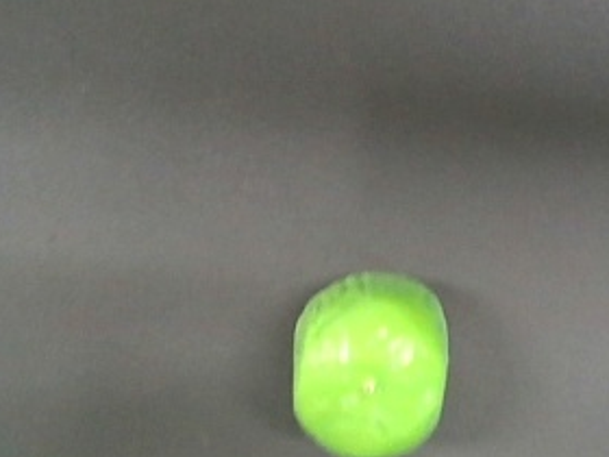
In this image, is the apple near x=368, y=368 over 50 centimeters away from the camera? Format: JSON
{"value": false}

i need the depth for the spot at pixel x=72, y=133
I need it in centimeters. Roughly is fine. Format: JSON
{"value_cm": 40}

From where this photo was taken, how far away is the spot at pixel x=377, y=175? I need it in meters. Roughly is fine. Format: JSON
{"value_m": 0.39}

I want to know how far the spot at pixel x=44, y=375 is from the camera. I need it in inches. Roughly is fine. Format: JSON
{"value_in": 16}

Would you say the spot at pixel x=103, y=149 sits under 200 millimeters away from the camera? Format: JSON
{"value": false}

